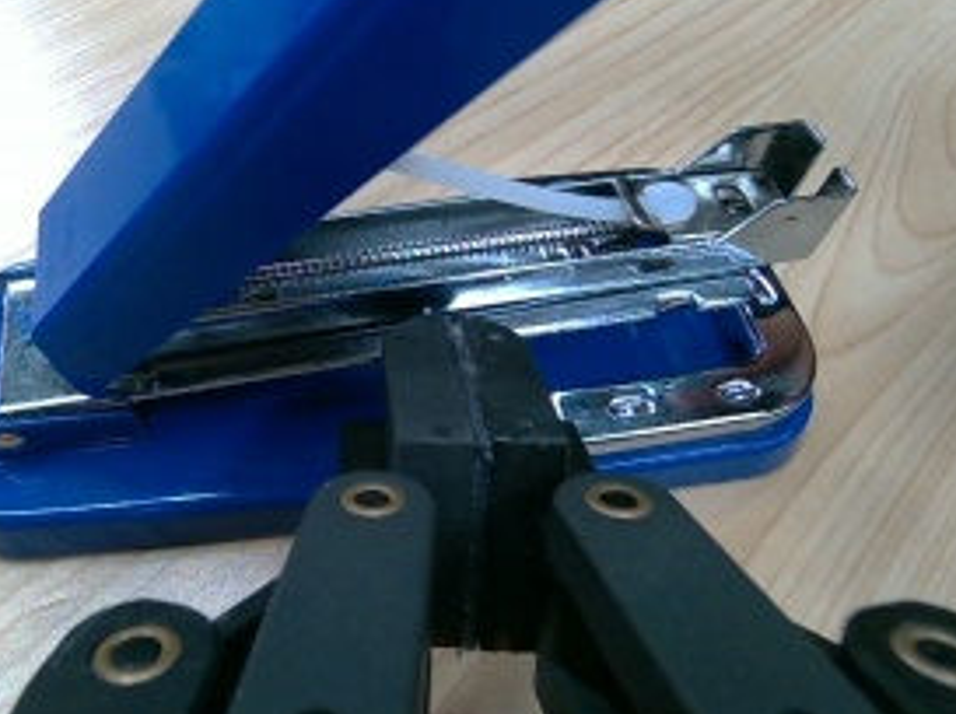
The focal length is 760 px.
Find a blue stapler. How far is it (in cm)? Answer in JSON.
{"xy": [173, 362], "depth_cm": 10.5}
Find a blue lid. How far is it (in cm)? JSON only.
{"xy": [337, 47], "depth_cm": 6.3}
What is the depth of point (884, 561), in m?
0.118
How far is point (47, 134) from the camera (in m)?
0.161
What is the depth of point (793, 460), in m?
0.127
